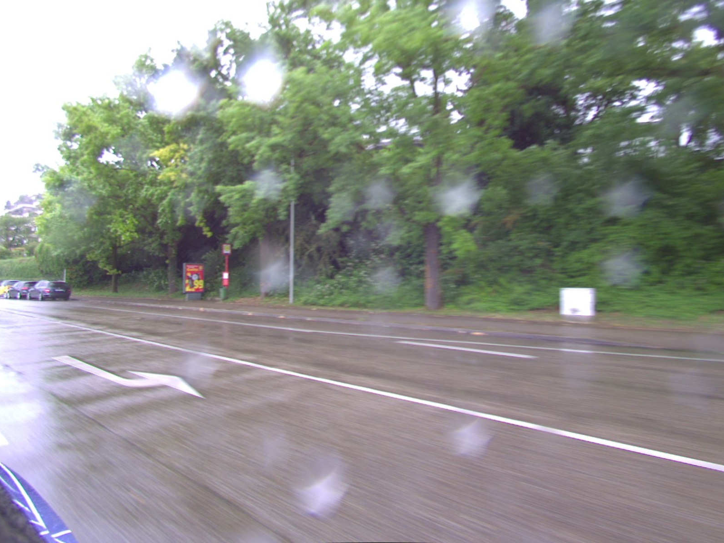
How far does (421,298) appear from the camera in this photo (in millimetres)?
18573

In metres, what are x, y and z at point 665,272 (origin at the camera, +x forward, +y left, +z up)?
(15.21, -10.55, -0.03)

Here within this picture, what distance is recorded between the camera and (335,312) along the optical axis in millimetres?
19101

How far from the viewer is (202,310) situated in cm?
2258

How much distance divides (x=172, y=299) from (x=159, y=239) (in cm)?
418

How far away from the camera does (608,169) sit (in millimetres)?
18029

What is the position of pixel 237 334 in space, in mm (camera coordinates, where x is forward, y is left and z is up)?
(11820, 3211, -1573)

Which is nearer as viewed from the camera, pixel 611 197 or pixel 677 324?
pixel 677 324

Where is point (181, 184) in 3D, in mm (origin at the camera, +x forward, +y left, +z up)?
(23180, 9072, 4275)

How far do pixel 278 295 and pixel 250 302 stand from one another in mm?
1588

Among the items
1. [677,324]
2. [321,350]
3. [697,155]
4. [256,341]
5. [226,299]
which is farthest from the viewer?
[226,299]

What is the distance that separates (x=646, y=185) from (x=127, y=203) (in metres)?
28.0

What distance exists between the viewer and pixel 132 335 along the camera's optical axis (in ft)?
39.1

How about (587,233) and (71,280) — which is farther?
(71,280)

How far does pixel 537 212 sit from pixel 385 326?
25.6 ft

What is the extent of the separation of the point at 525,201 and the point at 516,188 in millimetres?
1488

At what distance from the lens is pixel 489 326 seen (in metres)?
13.3

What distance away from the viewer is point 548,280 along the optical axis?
16173 mm

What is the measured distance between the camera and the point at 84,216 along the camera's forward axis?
81.3 ft

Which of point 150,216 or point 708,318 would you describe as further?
point 150,216

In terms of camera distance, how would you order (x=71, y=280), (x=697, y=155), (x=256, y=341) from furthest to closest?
(x=71, y=280) → (x=697, y=155) → (x=256, y=341)

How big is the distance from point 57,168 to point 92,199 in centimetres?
395

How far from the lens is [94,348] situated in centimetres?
979
